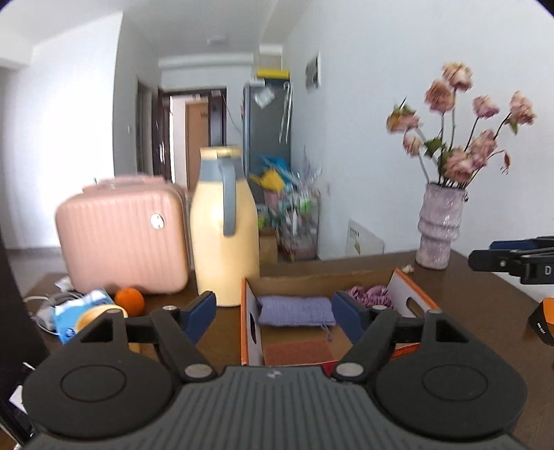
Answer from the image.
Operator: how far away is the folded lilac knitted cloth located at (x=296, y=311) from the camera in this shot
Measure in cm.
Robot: around 44 cm
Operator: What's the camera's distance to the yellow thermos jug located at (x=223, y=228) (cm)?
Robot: around 43 cm
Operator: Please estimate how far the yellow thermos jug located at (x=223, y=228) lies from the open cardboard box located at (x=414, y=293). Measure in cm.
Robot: around 37 cm
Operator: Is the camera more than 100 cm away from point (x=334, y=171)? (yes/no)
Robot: yes
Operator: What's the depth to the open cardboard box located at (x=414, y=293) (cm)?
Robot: around 43 cm
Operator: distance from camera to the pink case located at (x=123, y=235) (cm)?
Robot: around 45 cm
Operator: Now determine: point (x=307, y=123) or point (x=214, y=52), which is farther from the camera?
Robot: point (x=214, y=52)
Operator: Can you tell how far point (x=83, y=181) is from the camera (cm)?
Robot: around 212 cm
